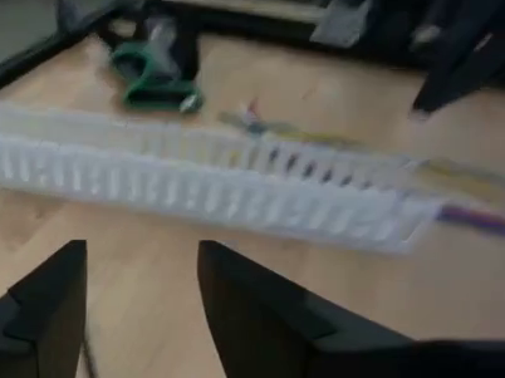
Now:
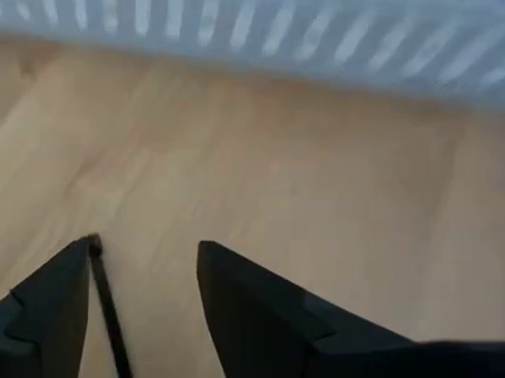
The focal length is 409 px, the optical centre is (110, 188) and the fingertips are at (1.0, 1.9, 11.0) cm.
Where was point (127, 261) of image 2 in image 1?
[102, 329]
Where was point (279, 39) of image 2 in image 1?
[194, 200]
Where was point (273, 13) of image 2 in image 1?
[189, 186]
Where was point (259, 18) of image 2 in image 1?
[182, 188]
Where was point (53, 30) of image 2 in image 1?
[59, 192]
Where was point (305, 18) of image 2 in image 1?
[206, 189]
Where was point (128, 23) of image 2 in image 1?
[106, 189]
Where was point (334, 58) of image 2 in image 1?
[228, 212]
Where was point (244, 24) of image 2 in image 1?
[173, 191]
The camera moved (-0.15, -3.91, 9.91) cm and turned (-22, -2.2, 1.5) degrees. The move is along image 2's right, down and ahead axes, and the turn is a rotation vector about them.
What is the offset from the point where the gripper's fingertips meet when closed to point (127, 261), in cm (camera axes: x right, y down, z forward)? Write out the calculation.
Match in image 1: (102, 329)
Lens distortion: small
With the camera's turn undone = (102, 329) rotated by (22, 2.2, -1.5) degrees = (119, 167)
Disparity in y = 167 - 261 = -94 px
Pixels from centre = 167 - 188 = -21 px
Depth = (focal length * move down - pixels from centre * move ahead) / disparity = (409 * (-3.91) - (-21) * 9.91) / (-94) = (-1599.19 - (-208.11)) / (-94) = -1391.08 / (-94) = 14.8 cm
Right of the camera = (x - centre x) * depth / focal length = (127 - 110) * 14.8 / 409 = 0.6 cm
Down from the camera = (y - centre y) * depth / focal length = (261 - 188) * 14.8 / 409 = 2.6 cm
Offset = (right, down, depth) - fingertips = (0.6, 2.6, 14.8) - (1.0, 1.9, 11.0) = (-0.4, 0.7, 3.8) cm
Between the fingers? no
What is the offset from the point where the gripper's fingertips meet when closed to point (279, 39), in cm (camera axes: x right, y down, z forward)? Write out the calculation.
Match in image 1: (194, 200)
Lens distortion: small
With the camera's turn undone = (194, 200) rotated by (22, 2.2, -1.5) degrees = (215, 33)
Disparity in x = 215 - 279 = -64 px
Pixels from centre = 215 - 110 = 105 px
Depth = (focal length * move right - pixels from centre * move ahead) / disparity = (409 * (-0.15) - 105 * 9.91) / (-64) = (-61.35 - 1040.55) / (-64) = -1101.9 / (-64) = 17.2 cm
Right of the camera = (x - centre x) * depth / focal length = (279 - 110) * 17.2 / 409 = 7.1 cm
Down from the camera = (y - centre y) * depth / focal length = (39 - 188) * 17.2 / 409 = -6.3 cm
Offset = (right, down, depth) - fingertips = (7.1, -6.3, 17.2) - (1.0, 1.9, 11.0) = (6.1, -8.2, 6.2) cm
Between the fingers? no
